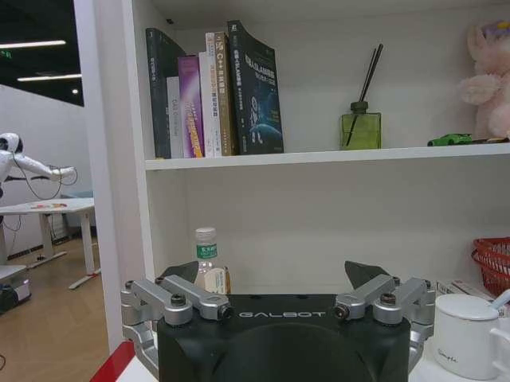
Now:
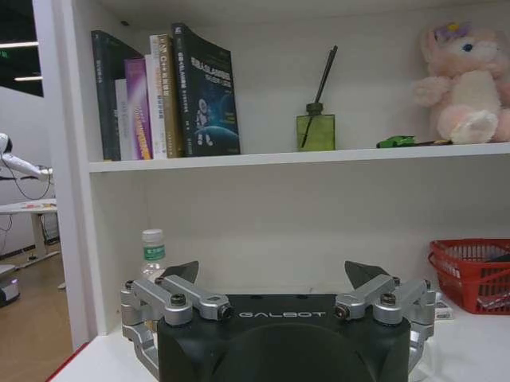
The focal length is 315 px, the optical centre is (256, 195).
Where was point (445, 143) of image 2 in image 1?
[499, 141]
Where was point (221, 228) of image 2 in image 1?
[262, 227]
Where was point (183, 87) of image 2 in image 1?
[239, 85]
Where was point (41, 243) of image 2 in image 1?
[49, 243]
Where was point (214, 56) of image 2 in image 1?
[262, 54]
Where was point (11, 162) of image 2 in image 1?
[23, 162]
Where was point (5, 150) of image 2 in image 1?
[17, 150]
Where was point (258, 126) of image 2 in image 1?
[301, 124]
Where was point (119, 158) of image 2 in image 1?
[169, 156]
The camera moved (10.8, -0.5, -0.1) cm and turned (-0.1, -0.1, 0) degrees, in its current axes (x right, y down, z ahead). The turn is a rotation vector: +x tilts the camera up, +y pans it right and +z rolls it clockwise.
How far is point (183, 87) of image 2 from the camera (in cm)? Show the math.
Same point in image 1: (239, 85)
Lens distortion: small
With the camera's turn undone = (239, 85) rotated by (0.1, 0.1, 0) degrees = (240, 84)
Parallax in x = 240 - 183 = 57 px
Pixels from centre = 240 - 256 = -16 px
Depth = (focal length * move right - pixels from centre * move ahead) / parallax = (315 * 10.8 - (-16) * (-0.1)) / 57 = (3402 - 1.6) / 57 = 3400.4 / 57 = 59.7 cm
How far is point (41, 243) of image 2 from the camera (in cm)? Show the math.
Same point in image 1: (49, 243)
Lens distortion: small
With the camera's turn undone = (49, 243) rotated by (0.1, 0.1, 0) degrees = (50, 242)
Parallax in x = 50 - 41 = 9 px, too small to triangulate
Estimated depth ≈ 387.1 cm
